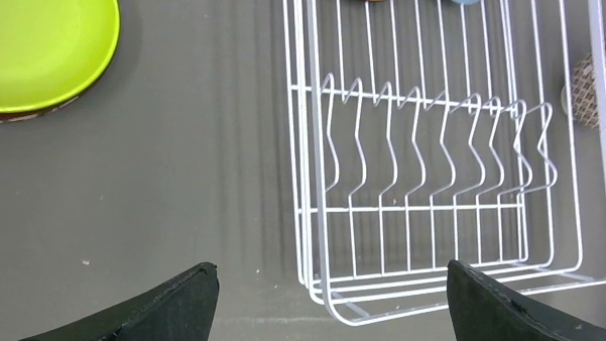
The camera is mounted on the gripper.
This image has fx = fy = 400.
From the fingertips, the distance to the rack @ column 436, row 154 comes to 12 in.
